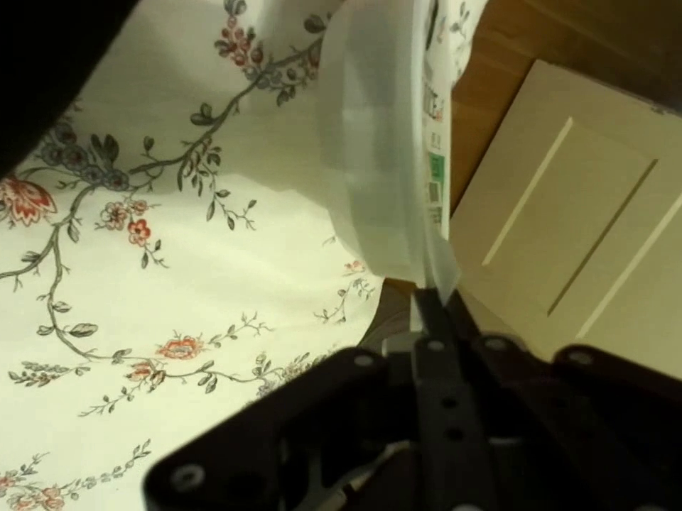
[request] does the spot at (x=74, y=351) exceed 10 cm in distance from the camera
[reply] yes
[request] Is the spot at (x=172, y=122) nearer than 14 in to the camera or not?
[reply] yes
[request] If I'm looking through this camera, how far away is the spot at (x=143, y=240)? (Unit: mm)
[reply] 206 mm
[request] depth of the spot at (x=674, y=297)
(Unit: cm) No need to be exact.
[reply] 130 cm
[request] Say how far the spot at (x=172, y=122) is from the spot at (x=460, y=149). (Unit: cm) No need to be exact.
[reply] 145 cm
